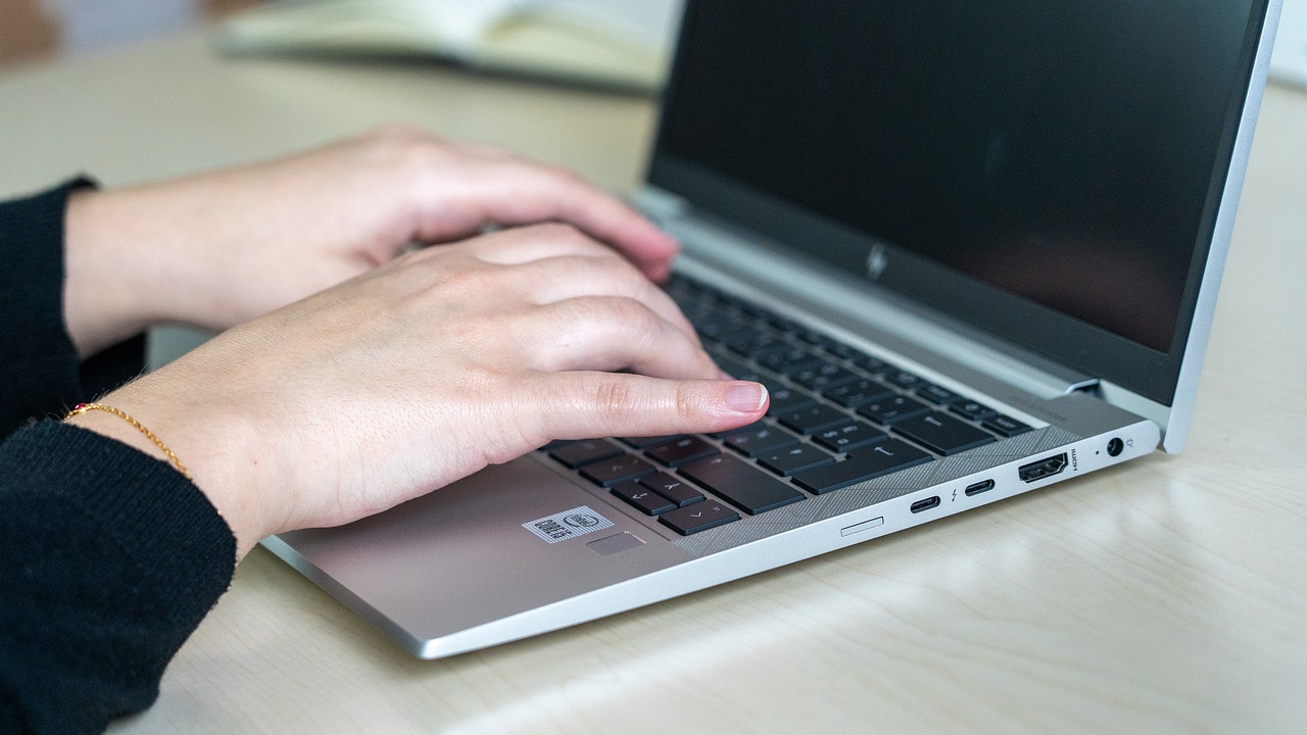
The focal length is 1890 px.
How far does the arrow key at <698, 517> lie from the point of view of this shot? 43.5 centimeters
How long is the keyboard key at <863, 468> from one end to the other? 3.2 centimeters
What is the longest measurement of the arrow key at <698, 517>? 1.8 centimeters
